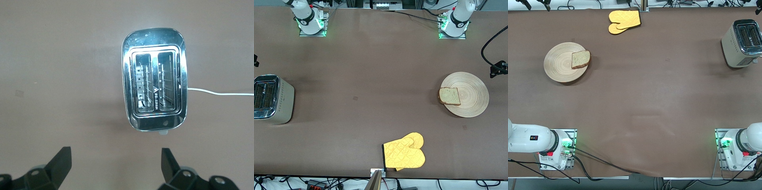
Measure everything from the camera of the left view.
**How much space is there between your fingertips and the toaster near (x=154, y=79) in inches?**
approximately 9.5 inches

